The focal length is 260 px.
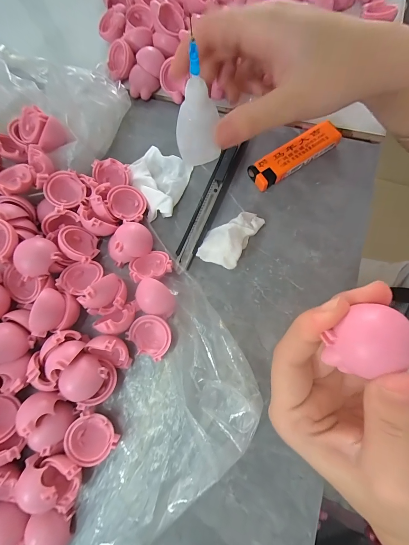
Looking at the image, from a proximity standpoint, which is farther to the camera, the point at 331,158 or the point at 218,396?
the point at 331,158

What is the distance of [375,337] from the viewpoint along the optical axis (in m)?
0.101

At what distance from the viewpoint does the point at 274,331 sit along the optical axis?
0.193 m

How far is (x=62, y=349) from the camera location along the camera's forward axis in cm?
17.0

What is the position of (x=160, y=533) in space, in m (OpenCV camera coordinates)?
(-0.027, 0.161, 0.162)

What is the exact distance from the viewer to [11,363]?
0.169 meters

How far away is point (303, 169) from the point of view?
0.226m

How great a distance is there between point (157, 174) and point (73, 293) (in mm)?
120

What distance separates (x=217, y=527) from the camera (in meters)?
0.165

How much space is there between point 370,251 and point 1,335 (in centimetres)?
47.3

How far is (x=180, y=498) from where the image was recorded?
0.164 metres

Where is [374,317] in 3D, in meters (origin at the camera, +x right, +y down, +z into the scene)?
(0.067, 0.018, 0.104)

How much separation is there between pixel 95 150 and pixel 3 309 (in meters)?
0.142

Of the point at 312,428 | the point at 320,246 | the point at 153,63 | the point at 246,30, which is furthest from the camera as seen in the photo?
the point at 153,63

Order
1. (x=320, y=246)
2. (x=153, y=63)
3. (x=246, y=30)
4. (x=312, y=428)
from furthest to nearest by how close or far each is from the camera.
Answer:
(x=153, y=63) → (x=320, y=246) → (x=246, y=30) → (x=312, y=428)

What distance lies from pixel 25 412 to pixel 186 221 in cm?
17.0

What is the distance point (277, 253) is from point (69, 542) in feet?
0.772

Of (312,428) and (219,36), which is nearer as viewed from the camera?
(312,428)

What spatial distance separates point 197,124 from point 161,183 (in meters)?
0.056

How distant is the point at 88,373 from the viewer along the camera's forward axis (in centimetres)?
17.2

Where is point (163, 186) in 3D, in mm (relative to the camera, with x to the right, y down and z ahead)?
(-35, -73, 223)

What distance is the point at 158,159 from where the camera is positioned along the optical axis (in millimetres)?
227

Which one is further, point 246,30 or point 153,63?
point 153,63
